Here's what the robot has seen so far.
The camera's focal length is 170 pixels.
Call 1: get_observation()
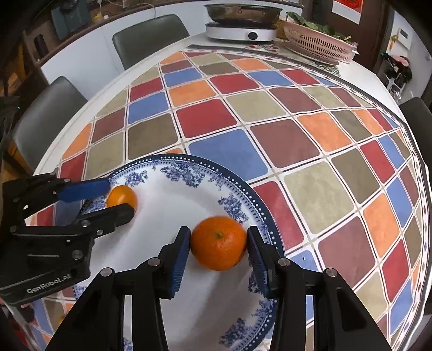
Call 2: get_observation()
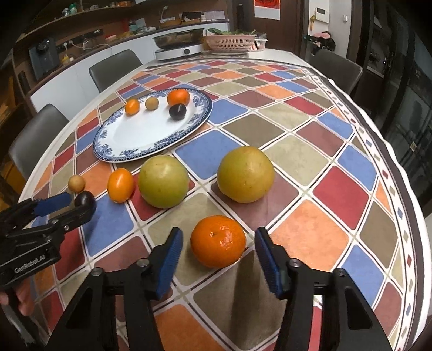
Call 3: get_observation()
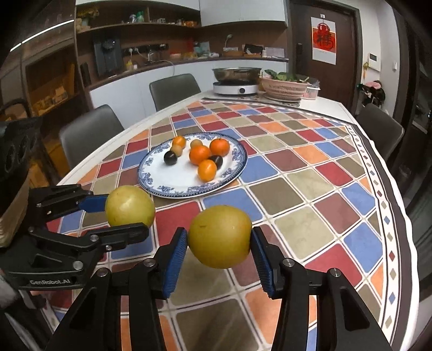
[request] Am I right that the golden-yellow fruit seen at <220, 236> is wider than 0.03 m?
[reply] yep
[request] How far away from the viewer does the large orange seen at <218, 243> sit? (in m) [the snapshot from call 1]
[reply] 0.103 m
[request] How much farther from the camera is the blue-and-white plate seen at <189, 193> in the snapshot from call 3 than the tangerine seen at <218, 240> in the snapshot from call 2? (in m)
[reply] 0.142 m
